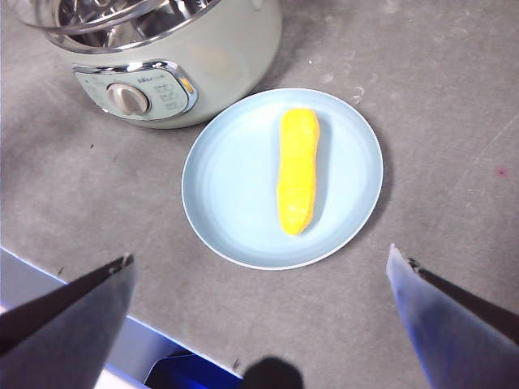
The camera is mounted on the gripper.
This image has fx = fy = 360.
How far away is the light-blue plate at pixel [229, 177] from the hand's fingertips, in centimetres? Roughly is fine. 26
